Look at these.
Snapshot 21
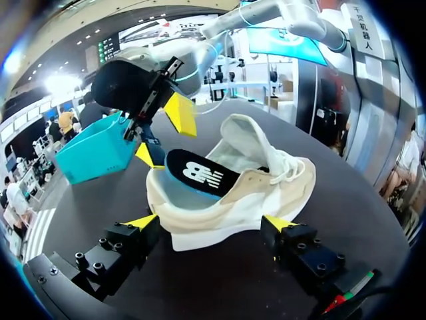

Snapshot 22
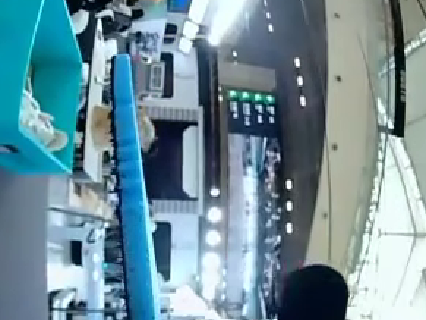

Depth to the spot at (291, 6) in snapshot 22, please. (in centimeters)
~660.0 centimeters
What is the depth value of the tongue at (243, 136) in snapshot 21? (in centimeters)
~16.1 centimeters
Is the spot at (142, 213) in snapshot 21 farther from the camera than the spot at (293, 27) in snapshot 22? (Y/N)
N
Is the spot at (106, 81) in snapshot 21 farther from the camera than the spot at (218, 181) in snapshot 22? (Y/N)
N
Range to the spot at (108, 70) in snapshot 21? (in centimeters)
~10.4 centimeters
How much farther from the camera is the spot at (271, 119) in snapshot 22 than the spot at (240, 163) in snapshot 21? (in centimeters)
689.3 centimeters
